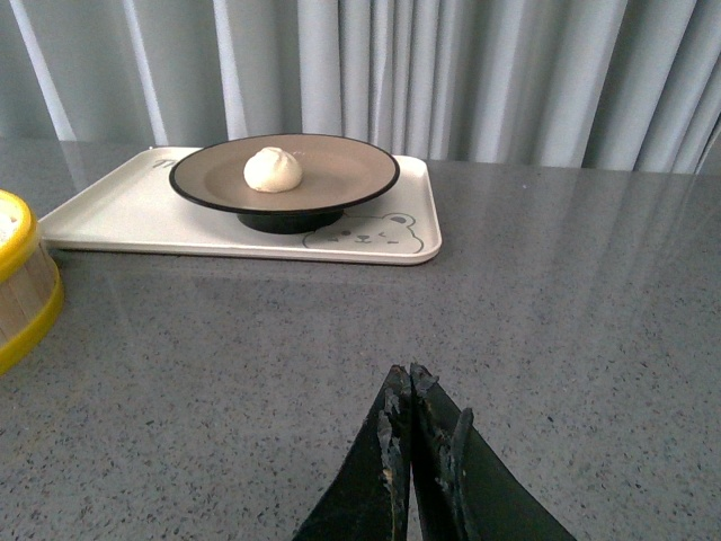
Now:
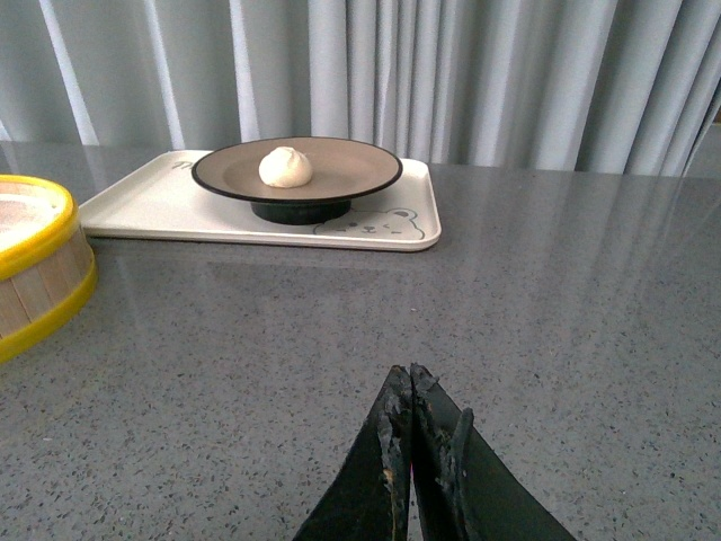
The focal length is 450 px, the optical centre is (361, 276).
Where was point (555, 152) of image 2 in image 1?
[562, 148]
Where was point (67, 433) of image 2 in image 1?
[11, 502]
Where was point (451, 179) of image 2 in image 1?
[451, 178]
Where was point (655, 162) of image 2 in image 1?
[667, 158]
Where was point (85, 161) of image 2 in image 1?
[60, 159]
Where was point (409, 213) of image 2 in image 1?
[406, 219]
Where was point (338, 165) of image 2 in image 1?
[330, 165]
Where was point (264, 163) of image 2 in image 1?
[249, 166]
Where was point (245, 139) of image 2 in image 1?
[231, 134]
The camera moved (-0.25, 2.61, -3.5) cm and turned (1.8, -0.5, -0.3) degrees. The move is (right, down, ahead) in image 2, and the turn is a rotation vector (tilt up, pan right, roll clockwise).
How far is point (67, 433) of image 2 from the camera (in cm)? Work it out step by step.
Match in image 1: (11, 502)
Lens distortion: small
Corrected for the turn = (11, 502) rotated by (-1.8, 0.5, 0.3) degrees = (10, 517)
Shift in y = 517 - 433 = 84 px
Pixels from centre = 517 - 276 = 241 px
Depth = (focal length * move down - pixels from centre * move ahead) / shift = (450 * 2.61 - 241 * (-3.5)) / 84 = (1174.5 - (-843.5)) / 84 = 2018 / 84 = 24.0 cm
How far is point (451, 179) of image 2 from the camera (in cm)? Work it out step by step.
Match in image 1: (451, 178)
Lens distortion: small
Corrected for the turn = (451, 178) rotated by (-1.8, 0.5, 0.3) degrees = (455, 193)
Shift in y = 193 - 179 = 14 px
Pixels from centre = 193 - 276 = -83 px
Depth = (focal length * move down - pixels from centre * move ahead) / shift = (450 * 2.61 - (-83) * (-3.5)) / 14 = (1174.5 - 290.5) / 14 = 884 / 14 = 63.1 cm
